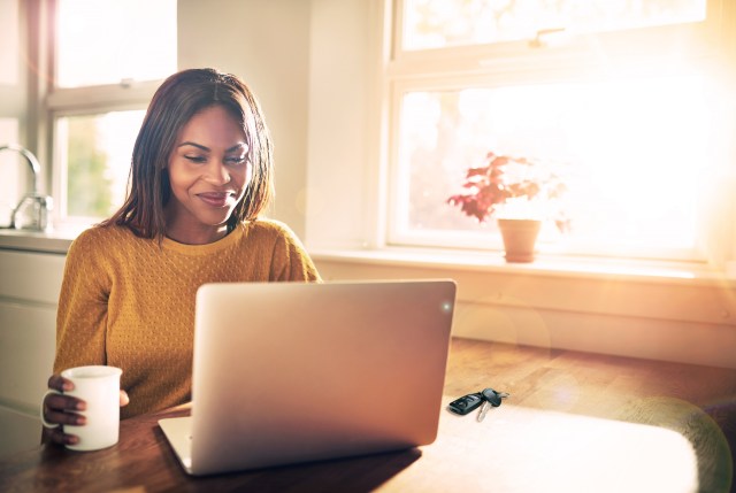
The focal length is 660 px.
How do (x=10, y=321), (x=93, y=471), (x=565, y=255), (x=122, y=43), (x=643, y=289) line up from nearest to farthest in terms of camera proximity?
(x=93, y=471) → (x=643, y=289) → (x=565, y=255) → (x=10, y=321) → (x=122, y=43)

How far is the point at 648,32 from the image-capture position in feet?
6.12

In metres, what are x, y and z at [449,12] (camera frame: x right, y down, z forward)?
(0.27, -0.79, 2.21)

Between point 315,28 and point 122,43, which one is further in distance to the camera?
point 122,43

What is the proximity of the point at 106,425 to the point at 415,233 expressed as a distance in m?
1.55

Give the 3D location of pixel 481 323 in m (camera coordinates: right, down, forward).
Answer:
(0.32, 0.22, 1.83)

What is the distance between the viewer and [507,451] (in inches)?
35.2

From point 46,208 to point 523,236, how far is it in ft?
6.93

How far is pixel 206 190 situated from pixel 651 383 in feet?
3.24

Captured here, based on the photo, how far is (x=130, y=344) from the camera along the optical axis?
1.28 meters

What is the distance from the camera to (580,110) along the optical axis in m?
2.03

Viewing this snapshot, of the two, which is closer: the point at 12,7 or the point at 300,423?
the point at 300,423

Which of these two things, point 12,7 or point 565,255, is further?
point 12,7

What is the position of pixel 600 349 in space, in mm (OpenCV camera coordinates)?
(601, 267, 1692)

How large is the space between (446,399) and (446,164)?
1.23m

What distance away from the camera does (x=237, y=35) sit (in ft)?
7.66

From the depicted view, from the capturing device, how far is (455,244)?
217cm

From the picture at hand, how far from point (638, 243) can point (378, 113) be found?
0.94m

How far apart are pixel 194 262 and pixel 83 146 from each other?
7.03 ft

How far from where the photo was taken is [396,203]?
7.52 ft

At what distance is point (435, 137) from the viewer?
2.26m

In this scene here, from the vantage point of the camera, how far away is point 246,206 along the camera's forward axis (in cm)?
147

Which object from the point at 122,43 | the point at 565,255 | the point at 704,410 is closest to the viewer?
the point at 704,410
